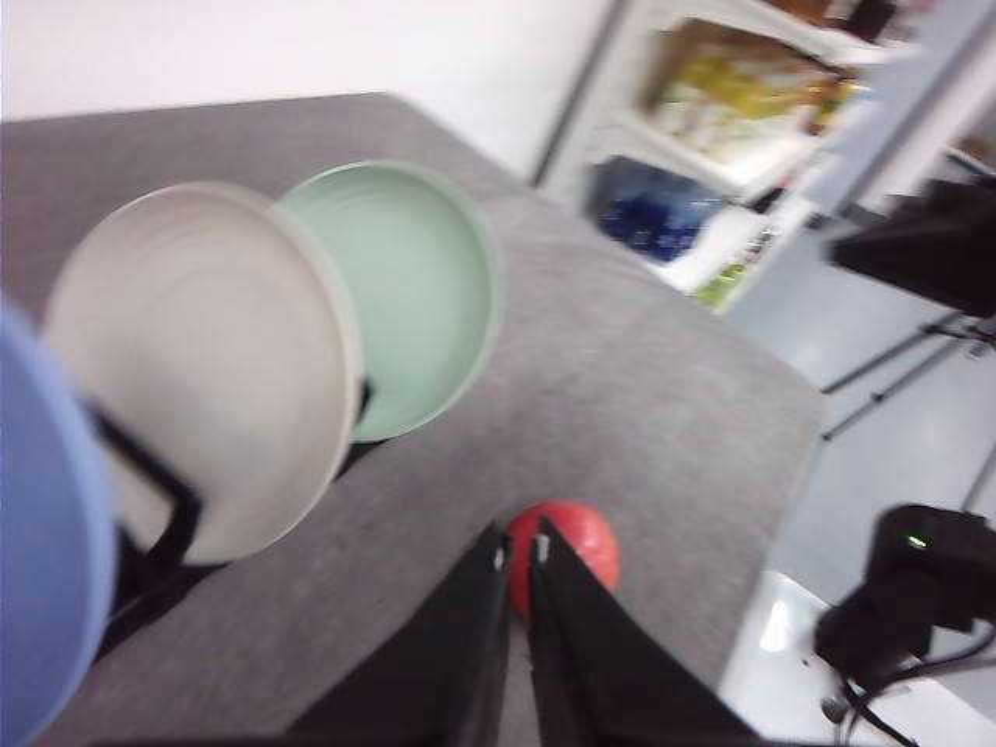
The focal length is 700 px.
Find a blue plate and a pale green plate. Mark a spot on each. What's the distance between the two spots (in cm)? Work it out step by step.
Blue plate: pixel (59, 545), depth ≈ 27.5 cm
Pale green plate: pixel (410, 248), depth ≈ 53.1 cm
Difference in the image plane ≈ 18.7 cm
Depth difference = 53.1 - 27.5 = 25.6 cm
Straight-line distance = √(difference in the image plane² + depth difference²) = √(18.7² + 25.6²) = 31.7 cm
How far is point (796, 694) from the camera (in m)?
0.518
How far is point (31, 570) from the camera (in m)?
0.292
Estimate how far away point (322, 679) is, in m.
0.400
